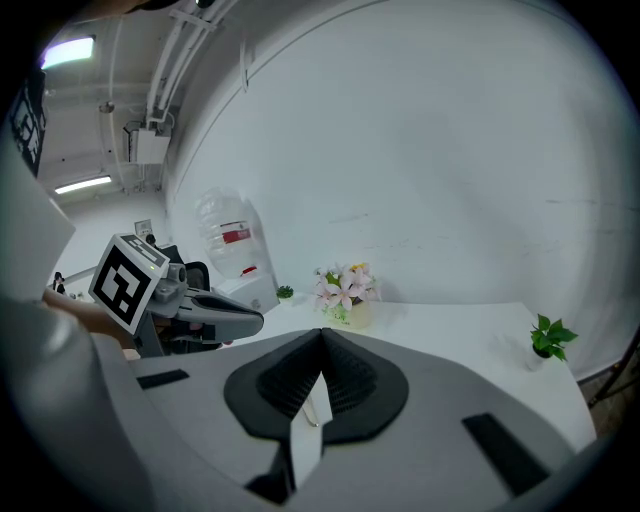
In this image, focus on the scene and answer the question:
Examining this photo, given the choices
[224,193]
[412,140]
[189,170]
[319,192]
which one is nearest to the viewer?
[412,140]

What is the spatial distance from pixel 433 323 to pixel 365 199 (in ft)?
1.438

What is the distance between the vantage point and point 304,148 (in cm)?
56.1

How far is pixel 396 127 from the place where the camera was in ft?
1.210

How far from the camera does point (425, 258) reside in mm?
432

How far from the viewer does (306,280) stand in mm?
739

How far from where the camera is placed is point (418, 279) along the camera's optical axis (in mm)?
458

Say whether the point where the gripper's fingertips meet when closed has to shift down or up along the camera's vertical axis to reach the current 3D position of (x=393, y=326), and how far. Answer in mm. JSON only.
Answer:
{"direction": "down", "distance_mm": 150}

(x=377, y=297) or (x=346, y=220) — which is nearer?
(x=377, y=297)

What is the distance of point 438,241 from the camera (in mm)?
400

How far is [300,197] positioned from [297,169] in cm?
12.5

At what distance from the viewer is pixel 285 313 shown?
1.823ft

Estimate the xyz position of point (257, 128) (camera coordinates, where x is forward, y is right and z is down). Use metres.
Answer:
(0.667, -0.357, -0.706)

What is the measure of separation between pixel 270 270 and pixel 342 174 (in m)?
0.659

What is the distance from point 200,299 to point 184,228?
2885 mm

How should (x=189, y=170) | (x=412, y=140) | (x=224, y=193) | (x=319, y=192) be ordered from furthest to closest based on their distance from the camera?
(x=189, y=170) > (x=224, y=193) > (x=319, y=192) > (x=412, y=140)

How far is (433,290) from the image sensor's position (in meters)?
0.435

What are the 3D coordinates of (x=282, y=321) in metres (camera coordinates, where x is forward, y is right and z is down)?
(0.505, -0.138, 0.241)

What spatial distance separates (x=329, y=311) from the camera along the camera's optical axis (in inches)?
14.37

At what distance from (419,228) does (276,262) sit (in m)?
0.707

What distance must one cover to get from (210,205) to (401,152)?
0.869m

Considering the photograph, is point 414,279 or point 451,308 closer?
point 451,308

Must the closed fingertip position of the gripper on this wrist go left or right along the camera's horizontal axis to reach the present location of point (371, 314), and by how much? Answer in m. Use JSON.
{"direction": "right", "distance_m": 0.167}

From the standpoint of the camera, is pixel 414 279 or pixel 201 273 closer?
pixel 414 279

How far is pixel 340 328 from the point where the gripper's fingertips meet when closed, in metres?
0.361

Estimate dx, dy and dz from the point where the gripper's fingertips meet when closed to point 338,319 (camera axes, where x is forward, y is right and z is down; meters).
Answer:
(0.314, 0.058, 0.139)

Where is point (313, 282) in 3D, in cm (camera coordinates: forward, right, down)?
(71.5, -3.6, 13.6)
